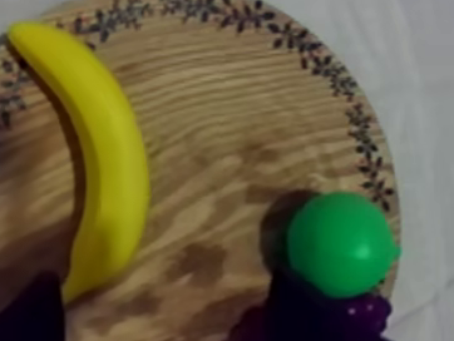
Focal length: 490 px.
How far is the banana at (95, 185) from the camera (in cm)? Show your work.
Real size ≈ 13.5 cm
Edge pixels: (63, 31), (115, 278)
Apparent size = √((115 - 63)² + (278 - 31)²) = 252 px
Depth = focal length · real size / apparent size = 490 · 13.5 / 252 = 26.2 cm
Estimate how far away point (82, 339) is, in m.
0.280
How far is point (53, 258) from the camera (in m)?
0.276
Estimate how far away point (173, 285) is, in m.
0.299
